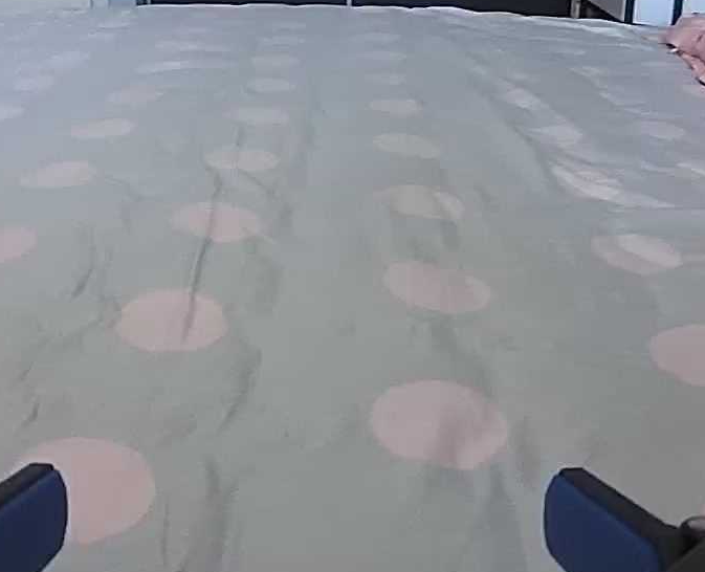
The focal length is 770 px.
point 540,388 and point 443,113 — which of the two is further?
point 443,113

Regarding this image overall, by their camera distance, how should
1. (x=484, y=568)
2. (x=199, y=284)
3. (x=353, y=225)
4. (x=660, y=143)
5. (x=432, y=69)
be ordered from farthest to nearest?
(x=432, y=69) > (x=660, y=143) > (x=353, y=225) > (x=199, y=284) > (x=484, y=568)

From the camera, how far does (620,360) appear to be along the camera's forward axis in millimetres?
456

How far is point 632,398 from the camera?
0.419 m

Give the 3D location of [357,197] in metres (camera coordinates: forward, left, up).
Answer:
(0.667, -0.005, 0.075)

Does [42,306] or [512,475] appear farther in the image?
[42,306]

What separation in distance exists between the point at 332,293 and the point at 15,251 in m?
0.242

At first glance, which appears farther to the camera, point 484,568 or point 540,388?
point 540,388

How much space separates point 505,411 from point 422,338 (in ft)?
0.255

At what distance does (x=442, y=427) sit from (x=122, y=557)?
17.1 centimetres

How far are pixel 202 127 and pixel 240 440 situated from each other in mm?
521

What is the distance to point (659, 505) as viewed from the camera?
1.129 ft

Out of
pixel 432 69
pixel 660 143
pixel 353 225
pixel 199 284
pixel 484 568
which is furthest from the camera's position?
pixel 432 69

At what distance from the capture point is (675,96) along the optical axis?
1.067 m

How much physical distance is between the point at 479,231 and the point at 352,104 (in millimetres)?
368

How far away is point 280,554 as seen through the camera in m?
0.313

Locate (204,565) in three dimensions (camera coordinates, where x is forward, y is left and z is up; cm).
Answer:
(30.5, 6.0, -11.4)

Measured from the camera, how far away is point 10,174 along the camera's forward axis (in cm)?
69.0

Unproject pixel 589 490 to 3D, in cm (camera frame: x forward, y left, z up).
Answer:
(12.3, -3.9, -3.4)

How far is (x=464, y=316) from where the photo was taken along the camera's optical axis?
492 millimetres

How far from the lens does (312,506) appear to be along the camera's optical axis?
340 millimetres

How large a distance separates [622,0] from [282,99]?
121.7cm

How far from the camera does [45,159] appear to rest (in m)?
0.733
